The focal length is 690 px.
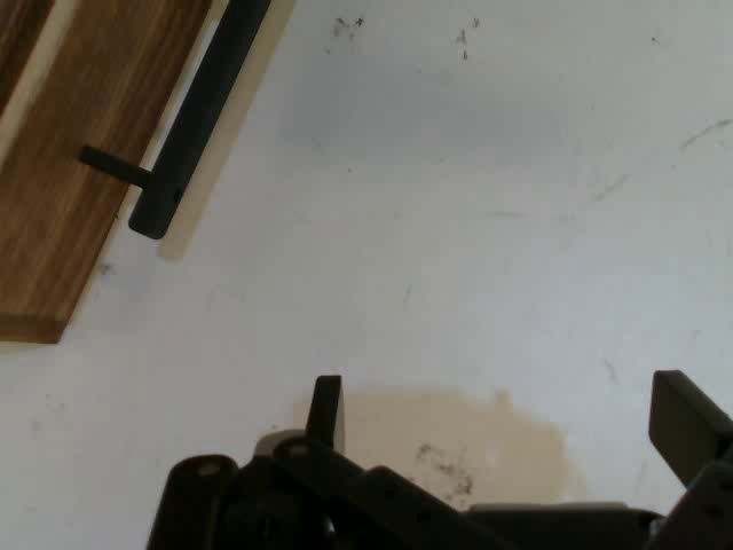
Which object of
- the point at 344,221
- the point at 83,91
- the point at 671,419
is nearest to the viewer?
the point at 671,419

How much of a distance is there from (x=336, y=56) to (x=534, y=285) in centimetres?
18.3

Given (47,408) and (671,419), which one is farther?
(47,408)

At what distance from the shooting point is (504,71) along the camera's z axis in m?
0.407

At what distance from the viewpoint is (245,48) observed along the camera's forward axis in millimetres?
370

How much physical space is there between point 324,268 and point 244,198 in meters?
0.067

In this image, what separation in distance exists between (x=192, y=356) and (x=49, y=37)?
187 millimetres

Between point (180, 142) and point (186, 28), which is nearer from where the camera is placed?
point (180, 142)

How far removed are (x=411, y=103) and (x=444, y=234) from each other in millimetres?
82

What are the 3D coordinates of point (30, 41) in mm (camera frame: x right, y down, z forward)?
(-152, -105, 315)

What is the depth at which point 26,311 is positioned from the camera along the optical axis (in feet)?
1.227

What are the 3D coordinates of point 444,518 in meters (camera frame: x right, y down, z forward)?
(0.011, 0.035, 0.101)

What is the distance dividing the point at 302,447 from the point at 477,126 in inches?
12.21

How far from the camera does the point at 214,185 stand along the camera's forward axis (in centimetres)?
42.4

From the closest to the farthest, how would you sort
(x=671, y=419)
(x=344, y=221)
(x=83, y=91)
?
(x=671, y=419)
(x=83, y=91)
(x=344, y=221)

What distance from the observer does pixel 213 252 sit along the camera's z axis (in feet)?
1.372

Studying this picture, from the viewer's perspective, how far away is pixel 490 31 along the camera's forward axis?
41.1cm

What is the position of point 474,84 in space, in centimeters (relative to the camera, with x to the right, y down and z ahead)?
(6.3, -11.2, 40.8)

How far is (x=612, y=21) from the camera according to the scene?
0.401m

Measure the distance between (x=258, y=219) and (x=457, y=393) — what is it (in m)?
0.156

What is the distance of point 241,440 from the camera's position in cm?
40.0

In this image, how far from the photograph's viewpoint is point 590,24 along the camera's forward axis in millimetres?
403

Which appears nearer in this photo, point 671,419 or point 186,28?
point 671,419
